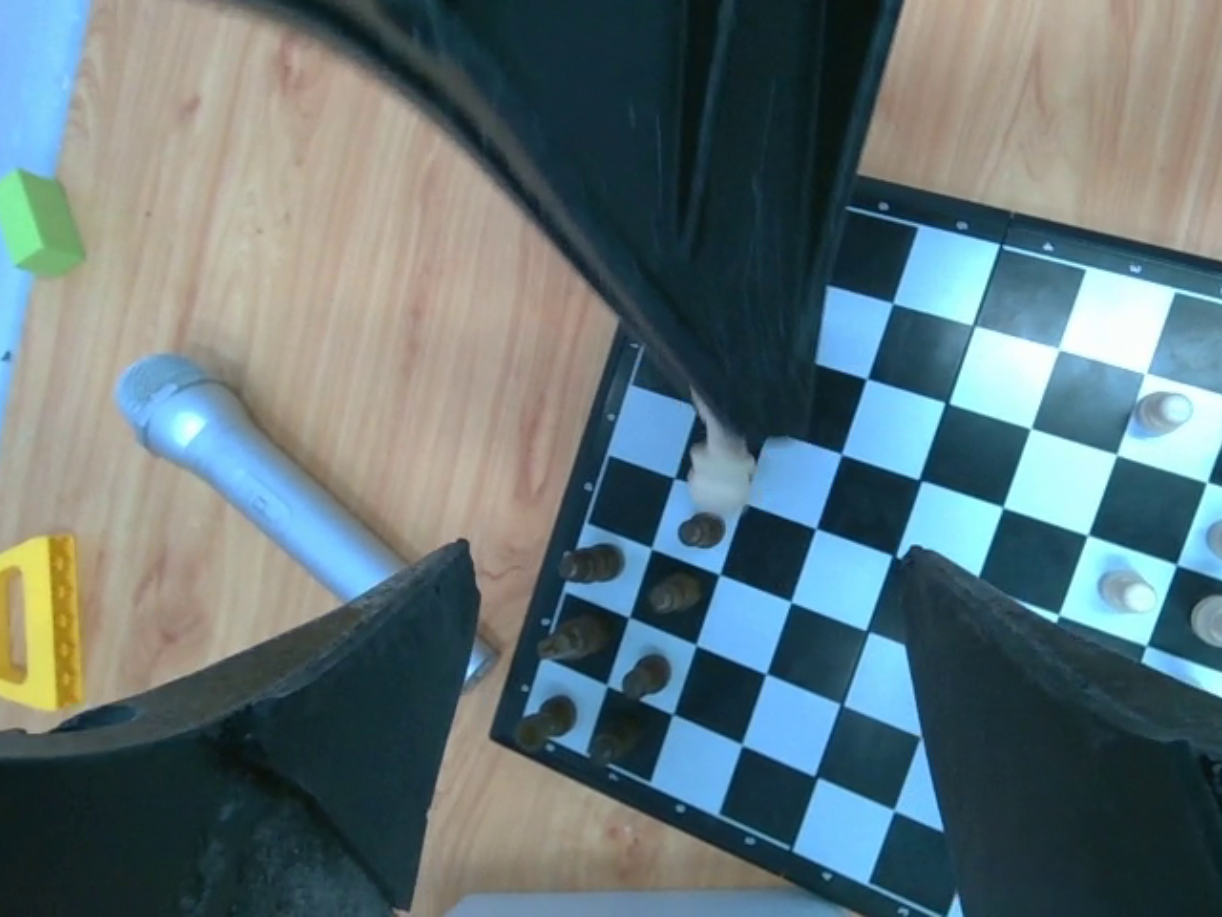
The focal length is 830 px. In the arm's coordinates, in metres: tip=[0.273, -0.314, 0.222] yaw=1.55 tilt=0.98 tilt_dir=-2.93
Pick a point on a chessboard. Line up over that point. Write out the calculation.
Chessboard: pixel (707, 692)
Going straight down, the gripper lands at: (840, 537)
Error right in the image ≈ -0.055 m
Error up in the image ≈ -0.066 m
Image right, in the arm's axes = (cos(yaw), sin(yaw)) = (cos(1.55), sin(1.55)) = (0.021, 1.000)
Image up, in the arm's axes = (-sin(yaw), cos(yaw)) = (-1.000, 0.021)
Move = error right * image right + error up * image up = -0.055 * (0.021, 1.000) + (-0.066) * (-1.000, 0.021) = (0.065, -0.056) m
New position = tip + move = (0.273, -0.314) + (0.065, -0.056) = (0.338, -0.370) m
Length of the move = sqrt(0.065^2 + (-0.056)^2) = 0.086 m
Lined up already (within 0.02 m)? 0.086 >= 0.02, so no
